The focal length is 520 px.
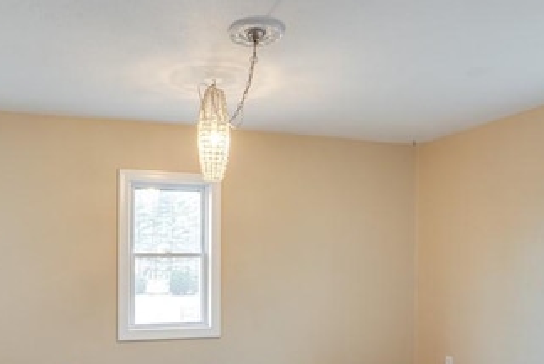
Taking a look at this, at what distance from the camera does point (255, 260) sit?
15.4ft

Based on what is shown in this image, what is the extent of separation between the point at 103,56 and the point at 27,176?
5.14ft

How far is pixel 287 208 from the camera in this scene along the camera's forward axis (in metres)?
4.89

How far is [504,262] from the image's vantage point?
4.38 metres

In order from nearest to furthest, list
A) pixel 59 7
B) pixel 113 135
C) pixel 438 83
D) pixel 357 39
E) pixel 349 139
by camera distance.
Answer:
pixel 59 7 < pixel 357 39 < pixel 438 83 < pixel 113 135 < pixel 349 139

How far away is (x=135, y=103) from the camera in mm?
3910

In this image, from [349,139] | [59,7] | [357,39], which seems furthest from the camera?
[349,139]

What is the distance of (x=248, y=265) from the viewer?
4.66 meters

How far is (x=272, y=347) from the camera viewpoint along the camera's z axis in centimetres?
465

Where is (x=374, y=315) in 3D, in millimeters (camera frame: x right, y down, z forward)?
(996, 1330, 5101)

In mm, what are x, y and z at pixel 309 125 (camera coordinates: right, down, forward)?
(303, -470, 4703)

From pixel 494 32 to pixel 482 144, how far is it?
6.47ft

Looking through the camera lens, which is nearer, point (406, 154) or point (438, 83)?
point (438, 83)

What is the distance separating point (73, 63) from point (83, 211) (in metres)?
1.47

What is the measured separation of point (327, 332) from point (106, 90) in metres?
2.96

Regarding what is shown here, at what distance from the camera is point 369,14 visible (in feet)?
8.62

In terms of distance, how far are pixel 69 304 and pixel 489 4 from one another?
3.46 metres

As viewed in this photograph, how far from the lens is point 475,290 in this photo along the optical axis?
15.1 feet

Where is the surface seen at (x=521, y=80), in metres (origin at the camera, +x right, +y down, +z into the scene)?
(1.57, -0.62, 3.63)

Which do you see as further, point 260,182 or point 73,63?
point 260,182

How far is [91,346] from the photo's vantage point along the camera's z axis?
4017 millimetres

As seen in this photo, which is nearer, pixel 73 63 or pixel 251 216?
pixel 73 63

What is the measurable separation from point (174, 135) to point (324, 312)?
2156 millimetres
